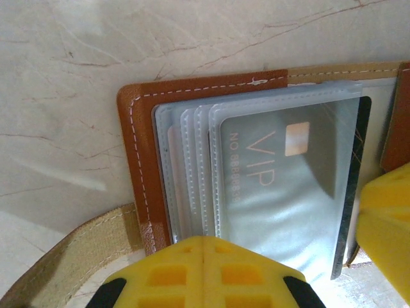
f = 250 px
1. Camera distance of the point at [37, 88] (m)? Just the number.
0.071
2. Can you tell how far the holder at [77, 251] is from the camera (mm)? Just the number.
81
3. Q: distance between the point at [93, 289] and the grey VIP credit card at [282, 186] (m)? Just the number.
0.086
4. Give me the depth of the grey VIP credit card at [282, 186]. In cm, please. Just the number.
8.8
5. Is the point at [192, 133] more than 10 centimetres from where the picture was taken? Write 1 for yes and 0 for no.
0
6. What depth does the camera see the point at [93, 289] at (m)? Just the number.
0.102
